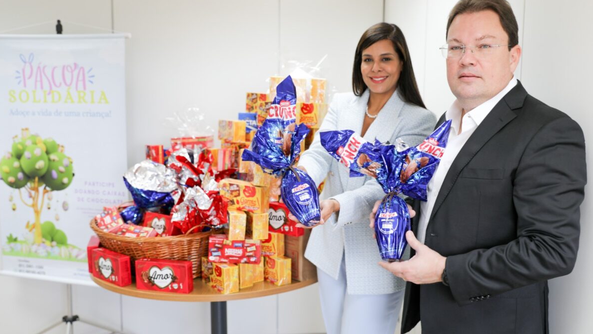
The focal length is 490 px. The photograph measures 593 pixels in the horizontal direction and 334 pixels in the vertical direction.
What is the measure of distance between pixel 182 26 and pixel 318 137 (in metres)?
1.65

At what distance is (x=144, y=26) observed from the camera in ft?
10.6

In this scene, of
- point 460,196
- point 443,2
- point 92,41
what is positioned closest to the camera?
point 460,196

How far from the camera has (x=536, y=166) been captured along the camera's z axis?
3.91 feet

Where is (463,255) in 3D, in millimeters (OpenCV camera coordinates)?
(434, 229, 1283)

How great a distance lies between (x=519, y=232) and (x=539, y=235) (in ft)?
0.18

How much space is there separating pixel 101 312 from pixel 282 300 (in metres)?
1.30

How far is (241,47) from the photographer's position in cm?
328

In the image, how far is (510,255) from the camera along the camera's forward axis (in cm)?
120

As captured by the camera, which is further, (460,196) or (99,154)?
(99,154)

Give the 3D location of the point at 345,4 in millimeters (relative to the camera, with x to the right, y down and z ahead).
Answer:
(330, -1081, 3295)

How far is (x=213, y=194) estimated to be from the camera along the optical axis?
2.02m

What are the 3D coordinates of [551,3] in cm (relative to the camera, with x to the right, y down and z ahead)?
(76, -49, 148)

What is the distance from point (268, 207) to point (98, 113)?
1455mm

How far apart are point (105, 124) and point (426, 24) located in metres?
1.90

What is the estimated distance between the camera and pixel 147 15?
3217mm

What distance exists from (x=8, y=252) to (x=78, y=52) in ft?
4.35

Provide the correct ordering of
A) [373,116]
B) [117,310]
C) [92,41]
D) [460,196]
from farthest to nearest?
[117,310] > [92,41] > [373,116] > [460,196]

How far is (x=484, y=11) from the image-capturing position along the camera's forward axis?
134 centimetres

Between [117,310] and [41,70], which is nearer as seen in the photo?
[41,70]

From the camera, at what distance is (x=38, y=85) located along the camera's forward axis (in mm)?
2941

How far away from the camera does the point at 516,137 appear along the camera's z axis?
1.26m

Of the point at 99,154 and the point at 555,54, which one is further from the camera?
the point at 99,154
